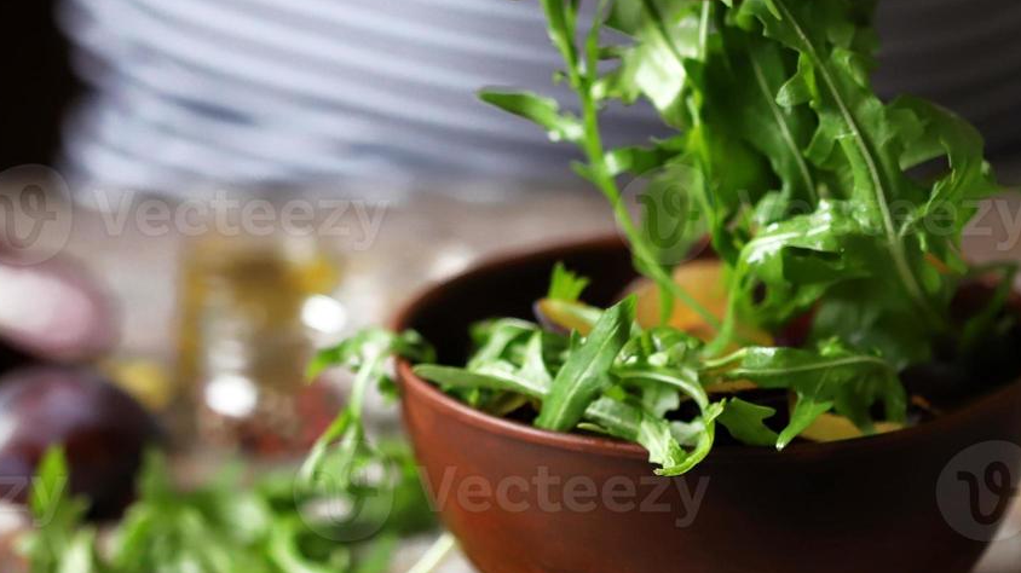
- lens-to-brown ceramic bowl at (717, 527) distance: 0.58 m
